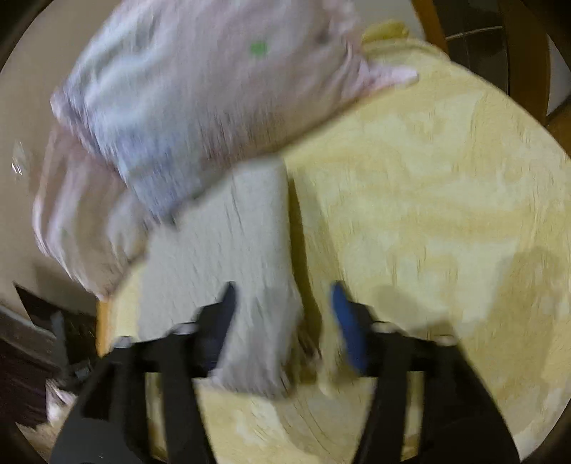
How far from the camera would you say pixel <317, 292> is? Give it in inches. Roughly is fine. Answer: 7
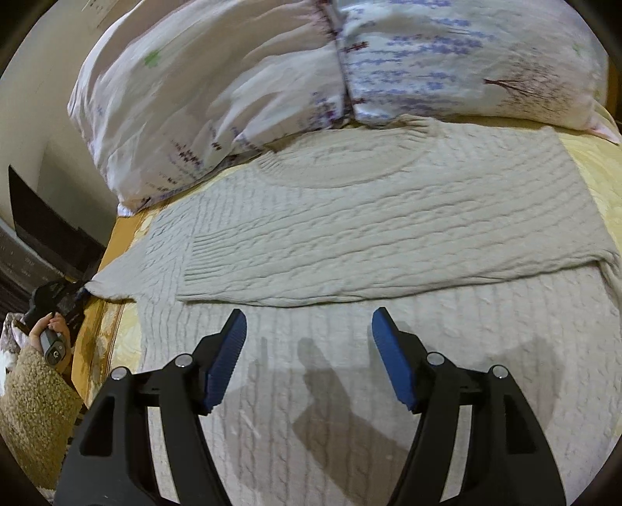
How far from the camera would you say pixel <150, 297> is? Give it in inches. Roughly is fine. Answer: 10
